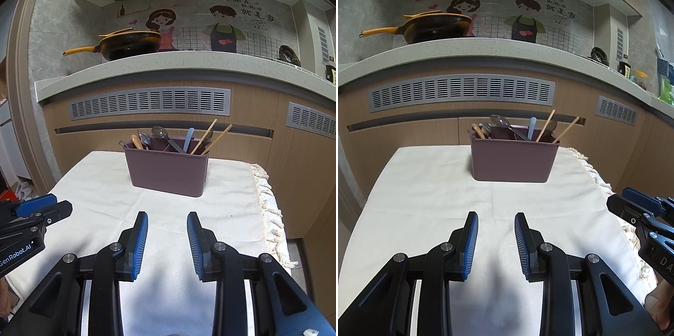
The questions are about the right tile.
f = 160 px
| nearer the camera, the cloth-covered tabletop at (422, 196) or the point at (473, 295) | point at (473, 295) |
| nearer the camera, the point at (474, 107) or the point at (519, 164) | point at (519, 164) |
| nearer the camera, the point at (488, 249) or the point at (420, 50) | point at (488, 249) |
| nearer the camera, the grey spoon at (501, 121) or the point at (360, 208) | grey spoon at (501, 121) |
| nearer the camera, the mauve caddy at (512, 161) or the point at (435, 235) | point at (435, 235) |
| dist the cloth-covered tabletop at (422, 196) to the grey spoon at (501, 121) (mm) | 241 |
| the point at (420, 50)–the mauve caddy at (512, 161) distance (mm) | 377 |
